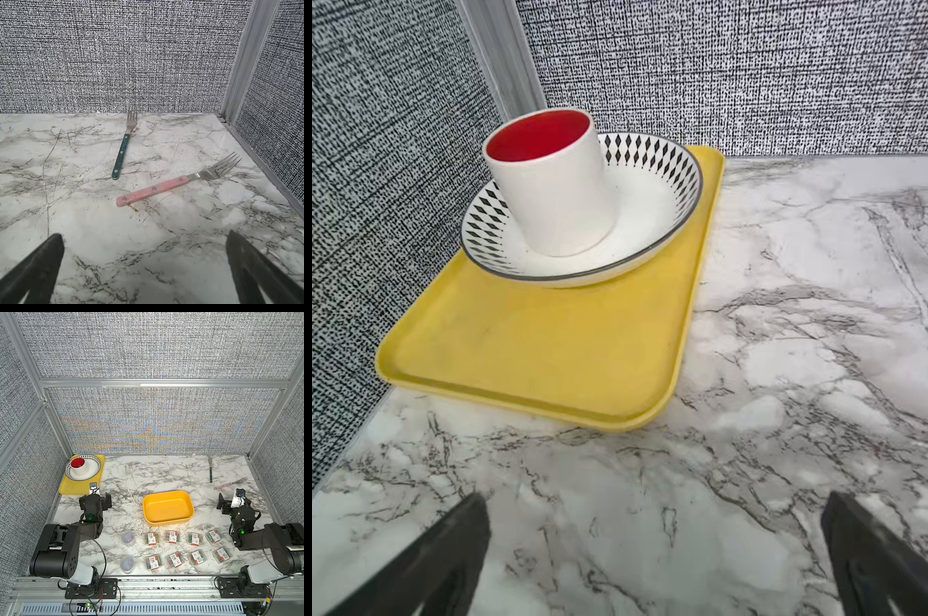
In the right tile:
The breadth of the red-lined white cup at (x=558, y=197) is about 77 millimeters.
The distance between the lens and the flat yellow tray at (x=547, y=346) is 236 millimeters.
